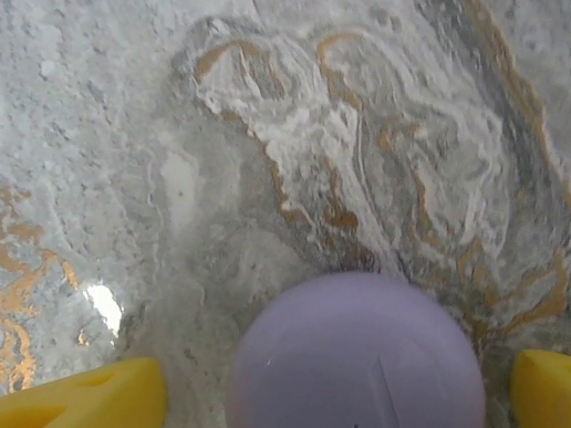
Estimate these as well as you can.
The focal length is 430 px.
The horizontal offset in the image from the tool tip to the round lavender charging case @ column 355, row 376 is 0.3 centimetres to the right.
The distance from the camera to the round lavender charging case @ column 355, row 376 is 7.3 centimetres.
